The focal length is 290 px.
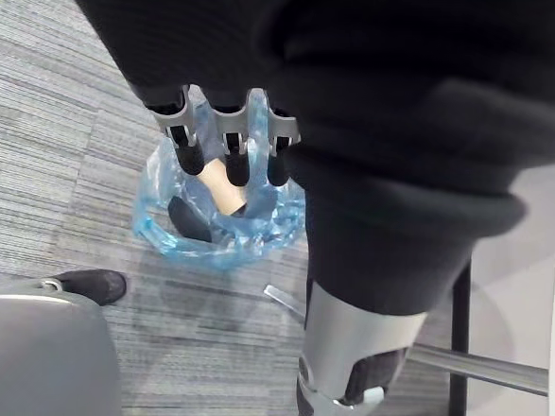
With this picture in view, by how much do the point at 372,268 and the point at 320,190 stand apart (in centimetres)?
2.4

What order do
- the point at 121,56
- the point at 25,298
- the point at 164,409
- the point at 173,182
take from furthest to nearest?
the point at 164,409 > the point at 173,182 > the point at 25,298 > the point at 121,56

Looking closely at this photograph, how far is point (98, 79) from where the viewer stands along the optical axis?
579mm

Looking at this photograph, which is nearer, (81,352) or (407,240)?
(407,240)

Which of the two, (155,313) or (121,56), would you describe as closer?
(121,56)

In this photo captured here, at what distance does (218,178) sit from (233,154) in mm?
402

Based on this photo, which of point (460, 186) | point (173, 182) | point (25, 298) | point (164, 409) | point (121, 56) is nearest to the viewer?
point (460, 186)

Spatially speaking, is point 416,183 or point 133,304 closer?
point 416,183

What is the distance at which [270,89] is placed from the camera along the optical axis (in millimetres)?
66

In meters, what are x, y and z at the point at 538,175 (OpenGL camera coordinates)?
(0.773, 0.097, -0.811)

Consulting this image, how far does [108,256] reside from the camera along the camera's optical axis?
53.3 centimetres

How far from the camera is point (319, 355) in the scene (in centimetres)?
9.9

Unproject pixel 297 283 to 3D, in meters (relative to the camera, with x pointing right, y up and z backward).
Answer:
(0.048, -0.184, -0.684)

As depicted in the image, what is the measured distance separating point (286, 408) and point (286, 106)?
72.9 centimetres

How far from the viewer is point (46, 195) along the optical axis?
513 mm

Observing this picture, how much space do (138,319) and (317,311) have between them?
549 millimetres

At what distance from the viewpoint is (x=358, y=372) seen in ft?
0.310

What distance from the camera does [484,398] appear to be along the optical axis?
750 mm

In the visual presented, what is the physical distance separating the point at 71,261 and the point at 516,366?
0.728 meters

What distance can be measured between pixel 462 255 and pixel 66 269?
608 millimetres

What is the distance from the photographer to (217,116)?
128mm

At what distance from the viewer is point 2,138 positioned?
502 millimetres

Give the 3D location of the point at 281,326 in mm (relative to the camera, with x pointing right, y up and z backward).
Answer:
(8, -276, -648)
